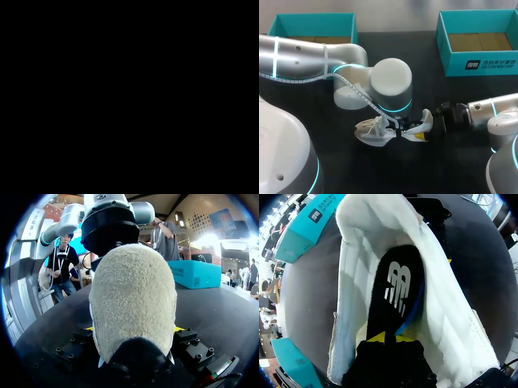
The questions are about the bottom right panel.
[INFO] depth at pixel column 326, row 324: 16.3 cm
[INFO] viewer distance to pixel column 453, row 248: 12.4 cm
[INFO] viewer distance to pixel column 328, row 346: 15.5 cm
